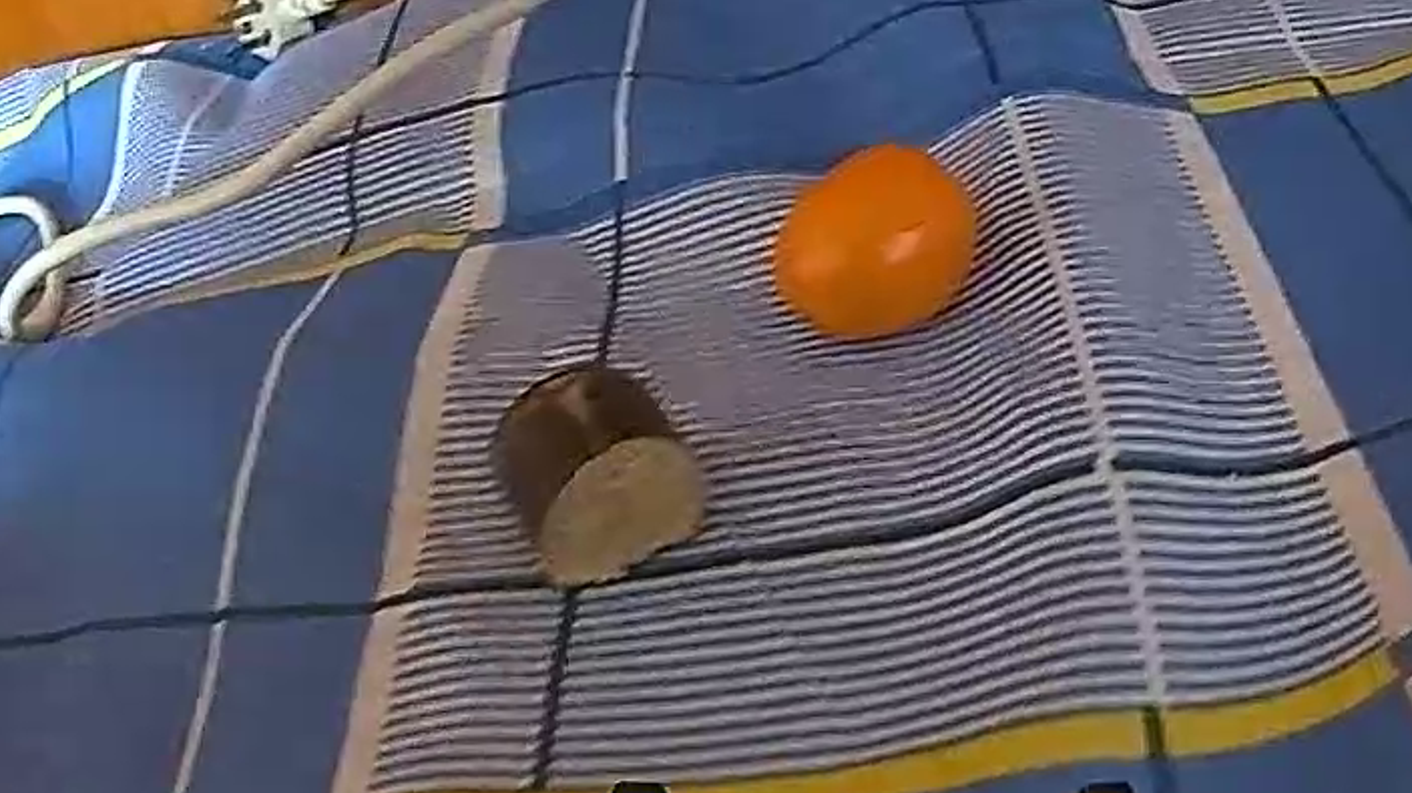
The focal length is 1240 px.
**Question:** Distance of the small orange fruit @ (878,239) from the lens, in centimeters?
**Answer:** 22 cm

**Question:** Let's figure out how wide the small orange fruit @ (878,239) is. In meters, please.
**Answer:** 0.04 m

